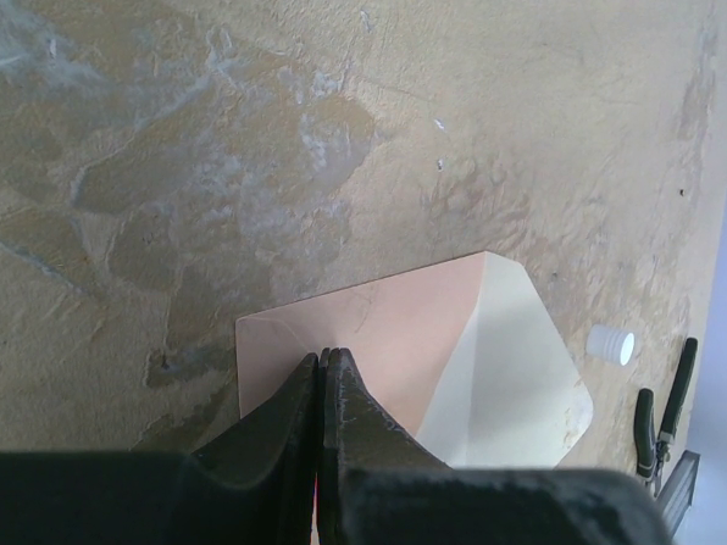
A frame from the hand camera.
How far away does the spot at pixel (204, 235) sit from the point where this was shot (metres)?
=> 0.12 metres
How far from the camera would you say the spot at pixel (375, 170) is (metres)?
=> 0.16 metres
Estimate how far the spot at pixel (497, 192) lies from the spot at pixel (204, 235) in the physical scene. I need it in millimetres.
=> 127 millimetres
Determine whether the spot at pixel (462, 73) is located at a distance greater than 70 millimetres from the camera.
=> Yes
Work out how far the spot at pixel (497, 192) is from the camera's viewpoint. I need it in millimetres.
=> 207 millimetres
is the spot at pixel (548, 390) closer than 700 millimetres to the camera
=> Yes
